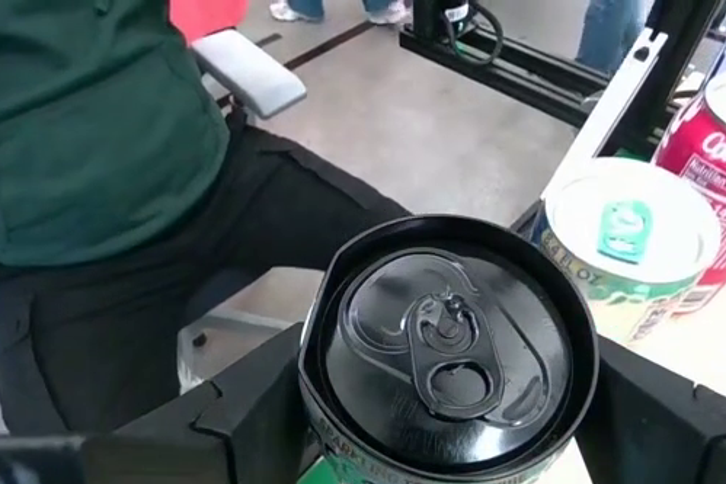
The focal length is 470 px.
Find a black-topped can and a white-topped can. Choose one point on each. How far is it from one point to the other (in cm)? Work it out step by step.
Black-topped can: at (451, 355), depth: about 8.4 cm
White-topped can: at (629, 237), depth: about 14.3 cm
Gap in the image plane: about 6.6 cm
Depth gap = 14.3 - 8.4 = 5.9 cm
Distance = sqrt(gap in the image plane^2 + depth gap^2) = sqrt(6.6^2 + 5.9^2) = 8.9 cm
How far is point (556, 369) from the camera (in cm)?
8.6
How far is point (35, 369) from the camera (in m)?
0.55
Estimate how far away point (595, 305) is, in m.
0.15
